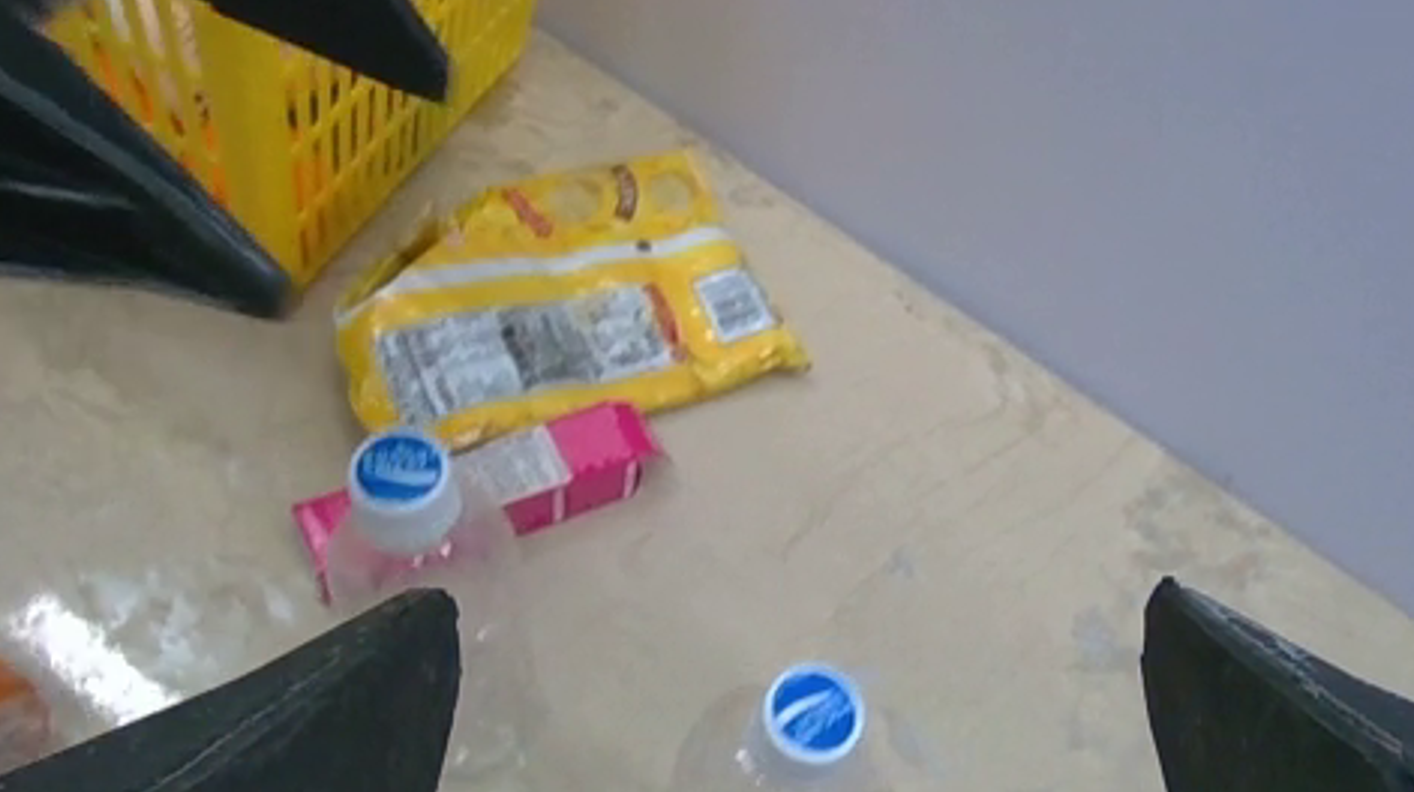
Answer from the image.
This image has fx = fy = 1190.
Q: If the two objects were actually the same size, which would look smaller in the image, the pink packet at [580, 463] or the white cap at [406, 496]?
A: the pink packet
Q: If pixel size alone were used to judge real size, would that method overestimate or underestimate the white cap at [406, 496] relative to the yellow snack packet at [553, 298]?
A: overestimate
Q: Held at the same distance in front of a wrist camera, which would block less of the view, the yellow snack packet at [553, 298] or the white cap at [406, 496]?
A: the white cap
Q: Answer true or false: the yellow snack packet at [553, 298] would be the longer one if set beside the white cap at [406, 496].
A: true
